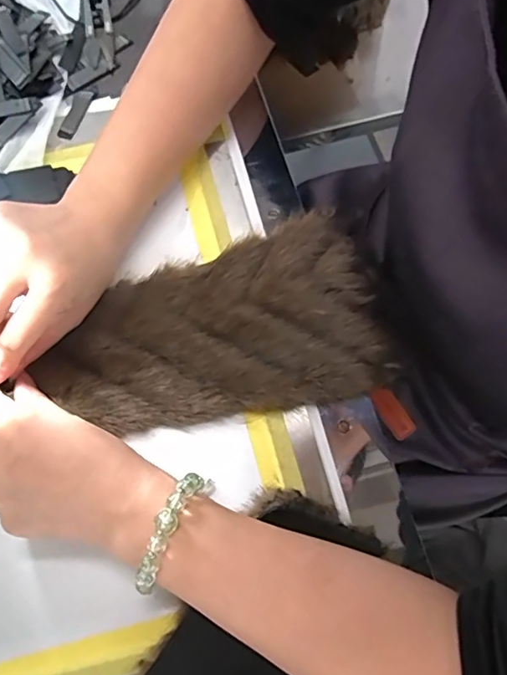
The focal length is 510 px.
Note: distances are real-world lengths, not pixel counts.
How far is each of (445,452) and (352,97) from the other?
55.0cm

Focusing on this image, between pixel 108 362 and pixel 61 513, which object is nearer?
pixel 61 513

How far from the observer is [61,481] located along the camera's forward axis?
0.249 m

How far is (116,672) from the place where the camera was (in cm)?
26.6

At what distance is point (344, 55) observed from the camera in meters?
0.605

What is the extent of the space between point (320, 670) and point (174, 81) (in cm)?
34.6

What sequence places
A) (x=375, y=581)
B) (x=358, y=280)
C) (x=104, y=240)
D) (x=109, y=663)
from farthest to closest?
(x=358, y=280) → (x=104, y=240) → (x=109, y=663) → (x=375, y=581)

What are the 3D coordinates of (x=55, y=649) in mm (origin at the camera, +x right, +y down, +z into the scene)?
(-112, 176, 270)

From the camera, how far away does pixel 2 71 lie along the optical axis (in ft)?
1.259

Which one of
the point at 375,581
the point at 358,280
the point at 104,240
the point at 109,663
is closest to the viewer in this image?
the point at 375,581

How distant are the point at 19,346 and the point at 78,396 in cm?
4.8

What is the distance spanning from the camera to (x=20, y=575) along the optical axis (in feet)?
0.931

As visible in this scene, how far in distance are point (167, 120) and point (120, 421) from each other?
19.9 cm

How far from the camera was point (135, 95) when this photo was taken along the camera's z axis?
342 millimetres

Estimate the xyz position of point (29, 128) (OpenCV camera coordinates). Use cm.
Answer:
(-16.9, -15.7, 38.1)

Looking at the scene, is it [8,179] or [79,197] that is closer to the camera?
[79,197]

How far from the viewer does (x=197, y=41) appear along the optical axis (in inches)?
13.37

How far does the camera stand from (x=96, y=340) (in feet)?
1.048

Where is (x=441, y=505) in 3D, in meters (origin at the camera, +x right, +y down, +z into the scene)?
(0.181, 0.164, 0.501)

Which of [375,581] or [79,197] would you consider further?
[79,197]

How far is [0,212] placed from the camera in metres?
0.278

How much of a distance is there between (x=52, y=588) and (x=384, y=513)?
32.0 centimetres

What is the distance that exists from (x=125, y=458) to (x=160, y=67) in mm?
254
